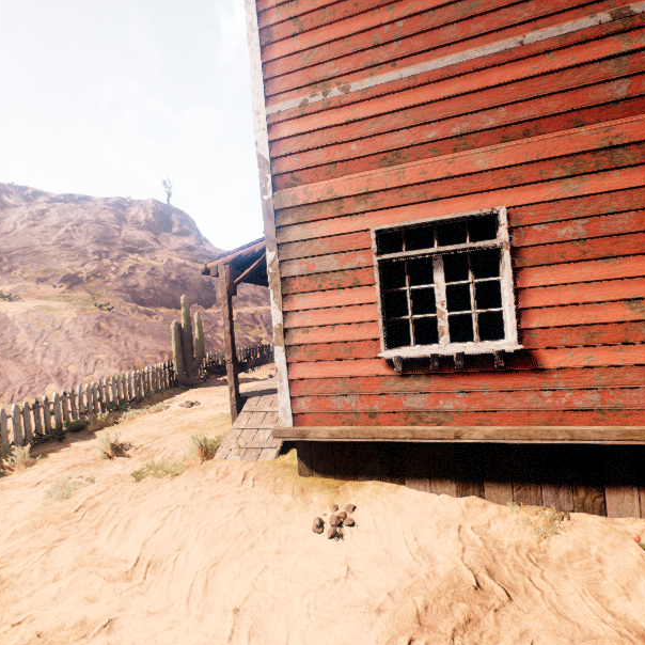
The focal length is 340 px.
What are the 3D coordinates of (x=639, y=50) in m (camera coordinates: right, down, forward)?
(3.02, -2.59, 3.32)

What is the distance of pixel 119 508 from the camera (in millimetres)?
4041

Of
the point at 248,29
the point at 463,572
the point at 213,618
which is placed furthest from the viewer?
the point at 248,29

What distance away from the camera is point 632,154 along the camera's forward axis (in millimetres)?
3349

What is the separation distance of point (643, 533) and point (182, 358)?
478 inches

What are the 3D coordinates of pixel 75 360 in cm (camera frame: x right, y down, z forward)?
(-944, 145, 1288)

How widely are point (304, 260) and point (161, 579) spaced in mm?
3549

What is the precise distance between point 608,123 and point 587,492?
3.73 m

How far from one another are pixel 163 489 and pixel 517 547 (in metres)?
4.04

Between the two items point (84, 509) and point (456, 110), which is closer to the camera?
point (456, 110)

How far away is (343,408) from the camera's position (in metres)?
4.13

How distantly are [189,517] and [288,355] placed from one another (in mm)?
2106

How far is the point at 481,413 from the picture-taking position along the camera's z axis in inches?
148

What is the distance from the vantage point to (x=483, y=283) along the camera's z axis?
3.86 meters

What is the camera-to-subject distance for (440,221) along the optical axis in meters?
3.81

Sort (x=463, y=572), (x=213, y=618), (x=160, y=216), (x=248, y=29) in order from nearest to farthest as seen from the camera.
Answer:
1. (x=213, y=618)
2. (x=463, y=572)
3. (x=248, y=29)
4. (x=160, y=216)

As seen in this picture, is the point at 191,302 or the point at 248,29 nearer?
the point at 248,29

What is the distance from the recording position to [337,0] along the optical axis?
4041mm

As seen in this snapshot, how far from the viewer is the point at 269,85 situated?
169 inches

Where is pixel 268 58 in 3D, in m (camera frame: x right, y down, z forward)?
(-0.68, -3.31, 4.28)

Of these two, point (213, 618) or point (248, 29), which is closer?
point (213, 618)

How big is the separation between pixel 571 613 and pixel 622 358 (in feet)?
7.47

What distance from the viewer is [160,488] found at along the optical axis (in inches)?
174
